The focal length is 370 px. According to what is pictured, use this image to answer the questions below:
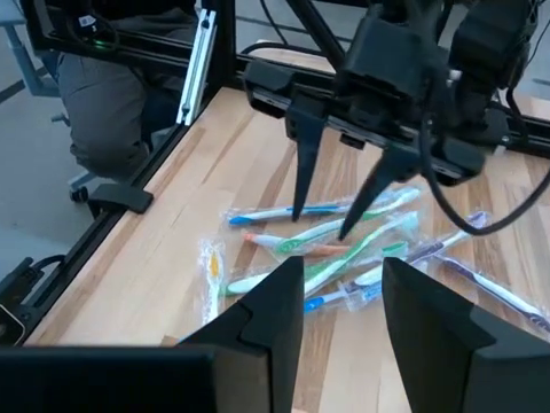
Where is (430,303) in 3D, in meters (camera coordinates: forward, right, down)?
(0.072, 0.031, 0.019)

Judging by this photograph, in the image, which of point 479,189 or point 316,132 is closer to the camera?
point 316,132

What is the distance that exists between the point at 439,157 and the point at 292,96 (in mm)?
112

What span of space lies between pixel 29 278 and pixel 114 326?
0.07m

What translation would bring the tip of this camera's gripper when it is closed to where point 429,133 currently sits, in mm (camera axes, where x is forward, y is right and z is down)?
(130, 82, -67)

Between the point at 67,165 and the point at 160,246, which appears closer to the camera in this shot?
the point at 160,246

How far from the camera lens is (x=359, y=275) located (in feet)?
1.11

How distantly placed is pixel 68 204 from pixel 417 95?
60.02 inches

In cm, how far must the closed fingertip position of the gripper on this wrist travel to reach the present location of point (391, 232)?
27.3

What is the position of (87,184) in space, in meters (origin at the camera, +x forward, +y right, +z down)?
(1.518, -0.727, -0.087)

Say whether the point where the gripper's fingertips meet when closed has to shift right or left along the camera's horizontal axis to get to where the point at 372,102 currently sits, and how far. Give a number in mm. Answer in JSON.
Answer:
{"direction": "right", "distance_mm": 46}

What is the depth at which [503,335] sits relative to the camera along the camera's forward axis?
5.8 cm

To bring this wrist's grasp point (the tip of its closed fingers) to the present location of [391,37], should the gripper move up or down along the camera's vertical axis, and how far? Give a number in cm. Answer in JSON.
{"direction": "up", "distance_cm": 11.6}

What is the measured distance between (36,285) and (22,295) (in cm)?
3.0

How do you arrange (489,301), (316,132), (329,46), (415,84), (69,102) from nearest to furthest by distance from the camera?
1. (415,84)
2. (316,132)
3. (489,301)
4. (329,46)
5. (69,102)

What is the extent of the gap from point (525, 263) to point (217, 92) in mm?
461

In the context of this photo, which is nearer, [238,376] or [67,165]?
[238,376]

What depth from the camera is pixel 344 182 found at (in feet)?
1.45

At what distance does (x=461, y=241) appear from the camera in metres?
0.39

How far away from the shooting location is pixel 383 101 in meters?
0.24

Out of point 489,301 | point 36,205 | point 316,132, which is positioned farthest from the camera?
point 36,205

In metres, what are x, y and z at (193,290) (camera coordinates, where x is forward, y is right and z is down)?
(0.338, -0.072, 0.075)

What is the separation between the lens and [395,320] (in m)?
0.09

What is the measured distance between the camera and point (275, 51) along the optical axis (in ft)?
2.14

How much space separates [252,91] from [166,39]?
394 millimetres

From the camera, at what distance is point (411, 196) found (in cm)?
41.6

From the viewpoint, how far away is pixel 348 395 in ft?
0.92
